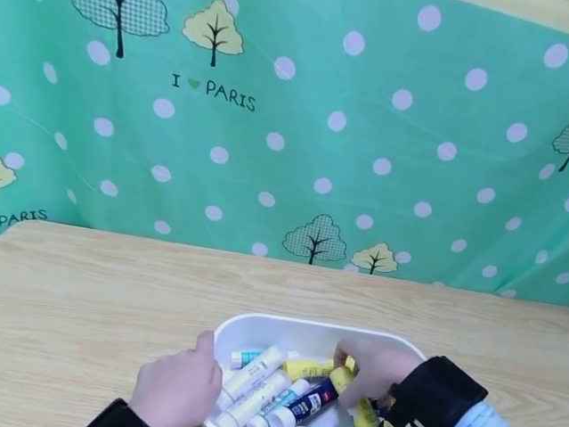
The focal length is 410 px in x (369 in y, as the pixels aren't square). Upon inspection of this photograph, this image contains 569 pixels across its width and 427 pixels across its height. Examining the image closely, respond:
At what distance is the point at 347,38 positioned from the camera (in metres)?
0.513

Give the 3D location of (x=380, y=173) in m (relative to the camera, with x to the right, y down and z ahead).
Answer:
(0.138, -0.062, 0.592)

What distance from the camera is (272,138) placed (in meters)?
0.584

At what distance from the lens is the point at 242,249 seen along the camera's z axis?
0.680 meters

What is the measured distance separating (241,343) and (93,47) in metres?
0.431

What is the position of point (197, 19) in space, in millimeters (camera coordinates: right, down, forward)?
(-104, -259, 541)

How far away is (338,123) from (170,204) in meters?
0.286

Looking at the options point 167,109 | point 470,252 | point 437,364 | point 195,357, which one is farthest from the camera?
point 470,252

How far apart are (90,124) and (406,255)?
511 millimetres

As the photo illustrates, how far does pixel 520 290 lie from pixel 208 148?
0.571 meters

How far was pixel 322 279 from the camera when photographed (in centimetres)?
65.6

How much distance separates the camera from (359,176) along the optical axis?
598mm

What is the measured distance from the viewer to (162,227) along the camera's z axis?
67.3 cm

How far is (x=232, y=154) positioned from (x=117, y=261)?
0.245 metres

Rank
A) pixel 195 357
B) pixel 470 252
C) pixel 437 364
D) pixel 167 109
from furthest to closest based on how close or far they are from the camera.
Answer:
pixel 470 252
pixel 167 109
pixel 195 357
pixel 437 364

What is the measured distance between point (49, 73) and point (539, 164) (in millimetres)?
671

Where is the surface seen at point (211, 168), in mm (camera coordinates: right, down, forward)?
(-105, -70, 619)

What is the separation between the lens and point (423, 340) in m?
0.558

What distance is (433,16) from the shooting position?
48.9 centimetres

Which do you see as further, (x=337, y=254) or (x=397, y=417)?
(x=337, y=254)

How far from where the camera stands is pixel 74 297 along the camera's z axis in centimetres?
55.3

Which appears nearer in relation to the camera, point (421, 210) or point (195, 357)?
point (195, 357)
